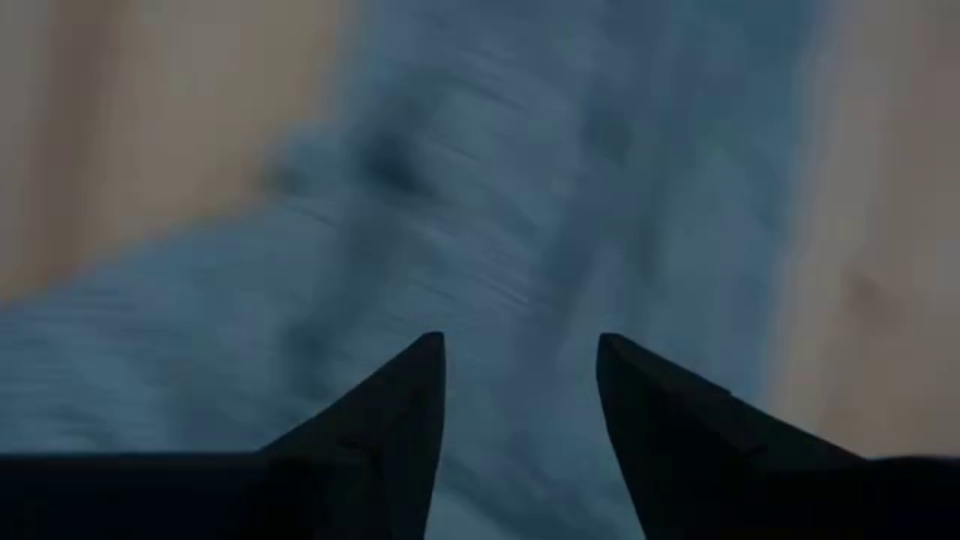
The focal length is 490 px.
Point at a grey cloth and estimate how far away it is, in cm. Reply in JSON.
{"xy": [531, 201], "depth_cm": 16.0}
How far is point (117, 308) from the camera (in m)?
0.145
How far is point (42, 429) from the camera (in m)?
0.144
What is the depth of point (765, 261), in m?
0.168
